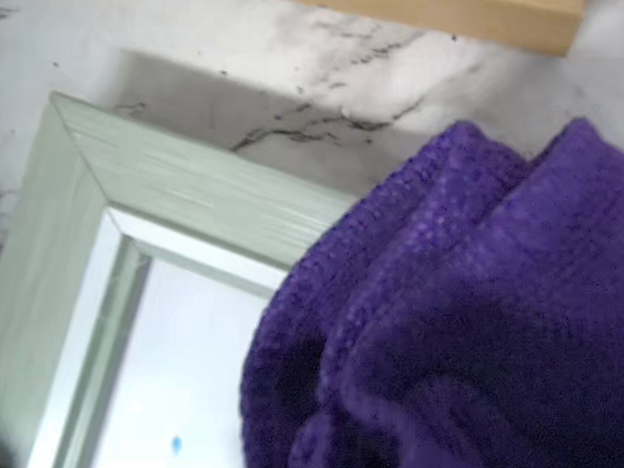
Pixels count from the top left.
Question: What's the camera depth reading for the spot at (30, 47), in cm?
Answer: Roughly 13.8cm

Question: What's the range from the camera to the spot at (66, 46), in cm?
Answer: Roughly 13.5cm

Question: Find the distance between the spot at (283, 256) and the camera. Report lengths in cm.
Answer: Roughly 10.3cm

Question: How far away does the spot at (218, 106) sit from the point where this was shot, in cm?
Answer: Roughly 11.9cm

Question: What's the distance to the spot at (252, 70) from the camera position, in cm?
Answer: Roughly 11.6cm

